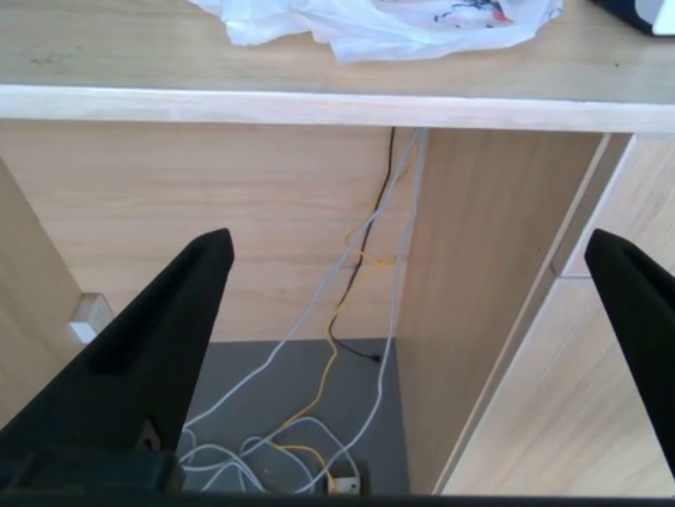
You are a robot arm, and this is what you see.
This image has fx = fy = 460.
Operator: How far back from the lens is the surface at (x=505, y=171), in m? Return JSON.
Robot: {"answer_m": 0.460}
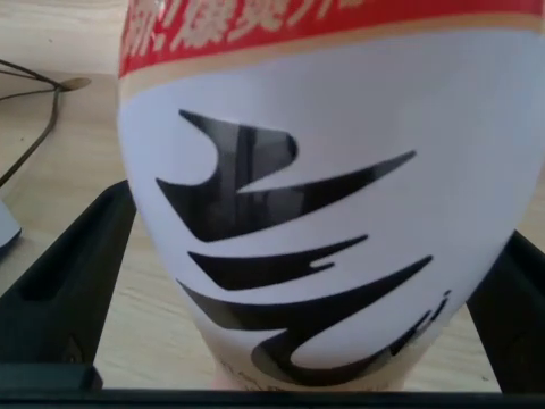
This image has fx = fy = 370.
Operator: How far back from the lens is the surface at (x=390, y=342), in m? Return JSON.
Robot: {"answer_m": 0.069}
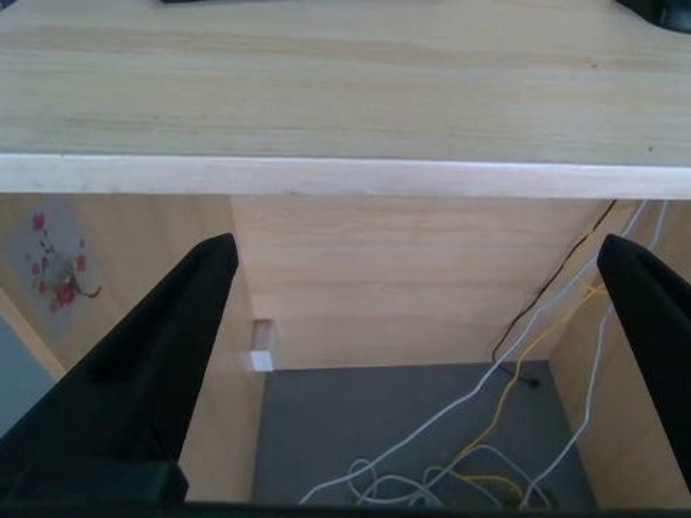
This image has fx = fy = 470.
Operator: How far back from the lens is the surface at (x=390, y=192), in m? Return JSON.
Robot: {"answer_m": 0.217}
